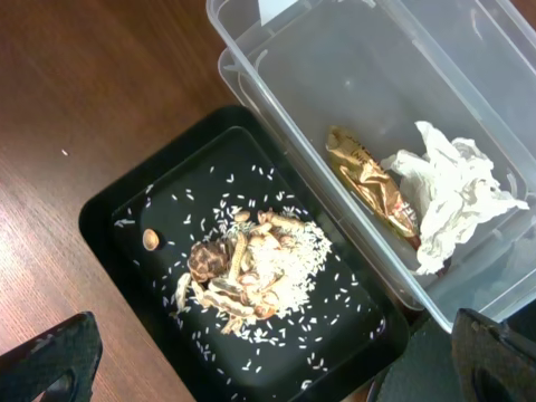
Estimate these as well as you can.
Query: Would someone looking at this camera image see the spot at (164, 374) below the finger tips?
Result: Yes.
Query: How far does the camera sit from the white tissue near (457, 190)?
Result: Approximately 313 mm.
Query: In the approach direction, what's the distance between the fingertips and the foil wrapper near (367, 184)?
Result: Looks like 234 mm.
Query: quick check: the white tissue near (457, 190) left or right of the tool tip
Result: Hmm, right.
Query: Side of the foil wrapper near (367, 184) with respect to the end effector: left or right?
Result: Right, as far as I can tell.
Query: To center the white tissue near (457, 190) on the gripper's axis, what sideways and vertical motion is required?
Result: The alignment correction needed for the white tissue near (457, 190) in the end effector's frame is 154 mm to the right and 57 mm down.
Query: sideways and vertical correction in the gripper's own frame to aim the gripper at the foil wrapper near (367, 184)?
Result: Move the gripper 81 mm to the right and 60 mm down.
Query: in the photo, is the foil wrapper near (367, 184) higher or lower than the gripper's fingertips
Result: In the photo, the foil wrapper near (367, 184) appears higher than the gripper's fingertips.
